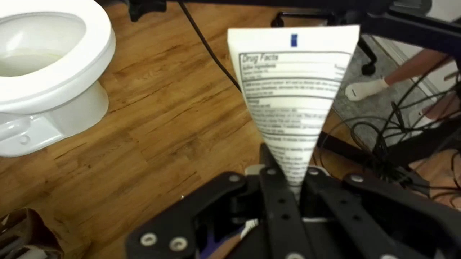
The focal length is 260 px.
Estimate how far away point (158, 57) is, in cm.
136.5
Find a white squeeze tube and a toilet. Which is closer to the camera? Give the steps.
White squeeze tube: pixel (290, 60), depth ≈ 11.8 cm
Toilet: pixel (58, 36), depth ≈ 88.5 cm
Depths: 11.8 < 88.5
Closer to the camera: white squeeze tube
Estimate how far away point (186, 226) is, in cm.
9.1
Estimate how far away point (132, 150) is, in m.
1.162
